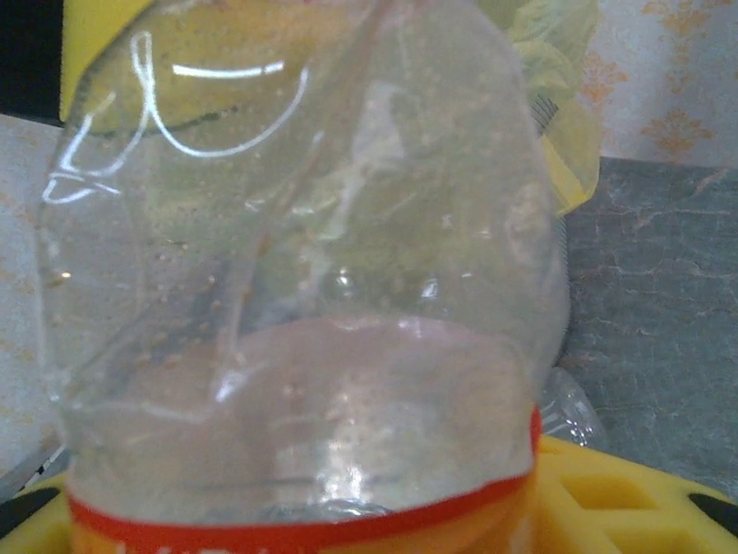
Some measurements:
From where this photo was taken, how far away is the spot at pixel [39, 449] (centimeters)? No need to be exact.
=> 64
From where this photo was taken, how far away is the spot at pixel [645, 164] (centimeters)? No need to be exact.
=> 48
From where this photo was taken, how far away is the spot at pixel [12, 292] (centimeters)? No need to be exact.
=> 57
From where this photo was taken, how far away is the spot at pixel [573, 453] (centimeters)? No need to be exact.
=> 8
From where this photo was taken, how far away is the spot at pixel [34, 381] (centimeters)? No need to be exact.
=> 62
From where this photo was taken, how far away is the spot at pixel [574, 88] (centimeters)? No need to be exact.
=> 18
